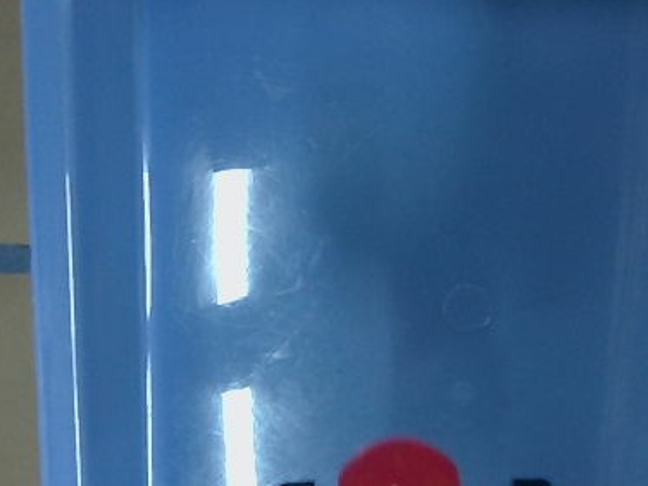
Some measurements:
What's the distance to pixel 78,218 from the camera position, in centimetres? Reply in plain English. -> Pixel 78,218 appears at a camera distance of 23.8 centimetres.
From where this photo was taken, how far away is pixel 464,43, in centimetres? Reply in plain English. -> The range from the camera to pixel 464,43 is 24.7 centimetres.
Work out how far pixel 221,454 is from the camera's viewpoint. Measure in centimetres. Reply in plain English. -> The z-distance from the camera to pixel 221,454 is 27.5 centimetres.
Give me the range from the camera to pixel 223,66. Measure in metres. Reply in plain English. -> The range from the camera to pixel 223,66 is 0.251 metres.
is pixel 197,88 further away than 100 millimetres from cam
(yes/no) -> Yes.
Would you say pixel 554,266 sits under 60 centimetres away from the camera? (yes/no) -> Yes.
